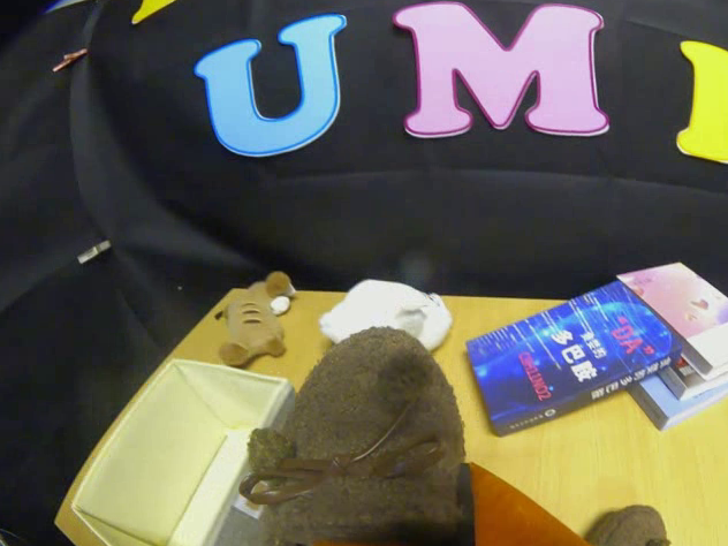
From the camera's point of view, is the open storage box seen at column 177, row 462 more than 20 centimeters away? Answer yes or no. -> Yes.
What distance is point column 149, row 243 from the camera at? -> The camera is 95.7 centimeters from point column 149, row 243.
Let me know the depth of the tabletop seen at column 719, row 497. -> 20.3 centimeters or so.
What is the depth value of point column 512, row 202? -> 65.3 centimeters or so.
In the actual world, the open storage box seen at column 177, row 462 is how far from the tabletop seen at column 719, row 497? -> Around 68.2 centimeters, point to point.
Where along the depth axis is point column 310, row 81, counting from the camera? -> Approximately 62.1 centimeters.
